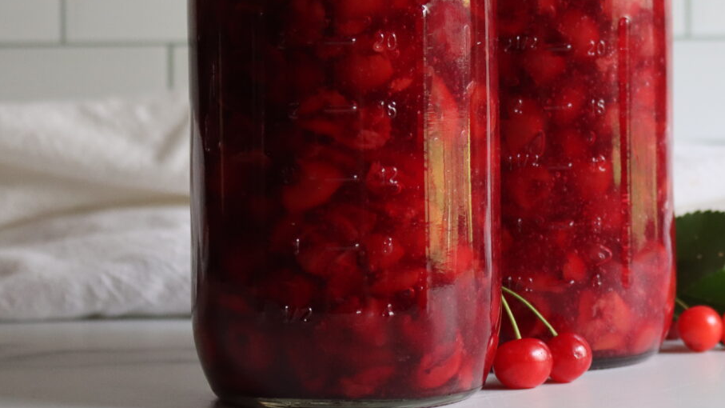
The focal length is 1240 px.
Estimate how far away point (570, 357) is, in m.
0.647
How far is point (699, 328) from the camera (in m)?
0.760
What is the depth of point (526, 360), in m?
0.638
